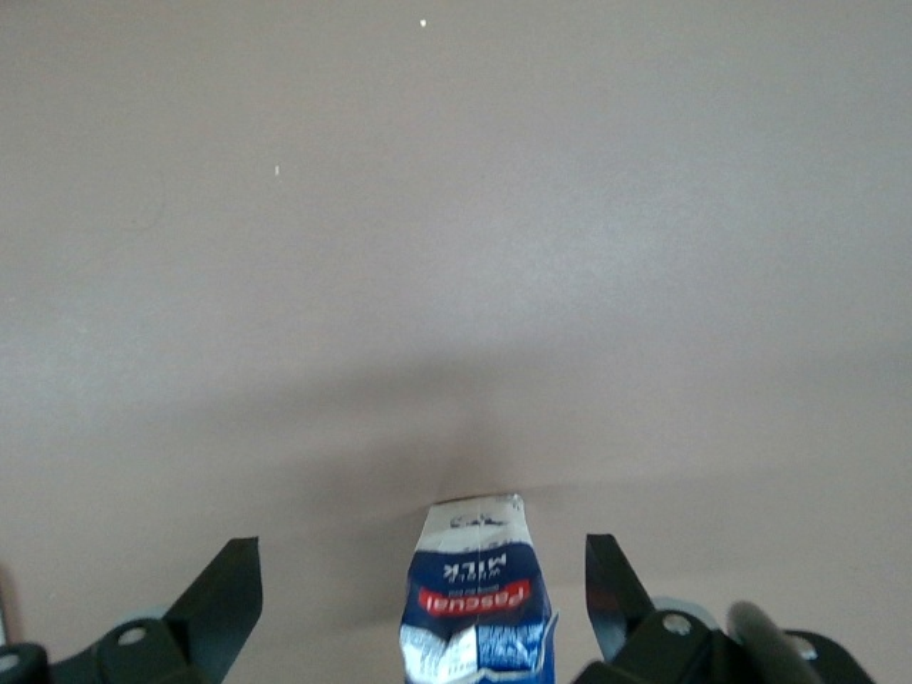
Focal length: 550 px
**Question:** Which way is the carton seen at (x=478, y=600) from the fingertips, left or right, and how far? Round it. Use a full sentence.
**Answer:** The lateral move that lines the hand up with the carton seen at (x=478, y=600) is 2 cm to the right.

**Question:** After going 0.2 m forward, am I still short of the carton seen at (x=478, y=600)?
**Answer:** No

